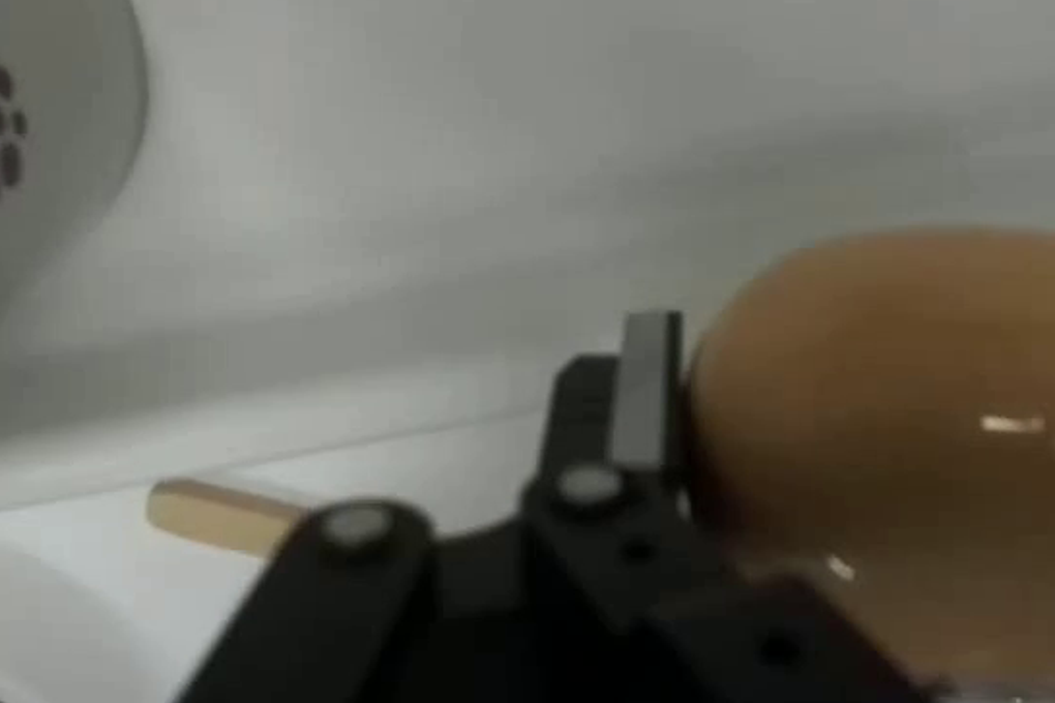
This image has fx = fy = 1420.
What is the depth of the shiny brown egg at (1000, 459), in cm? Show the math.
True span ~ 4.7 cm
Edges: (1000, 231), (1000, 688)
Span in the image = 688 - 231 = 457 px
Depth = focal length * true span / span in the image = 1420 * 4.7 / 457 = 14.6 cm
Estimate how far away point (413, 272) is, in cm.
23.9
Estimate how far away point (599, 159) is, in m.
0.23
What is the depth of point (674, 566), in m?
0.11
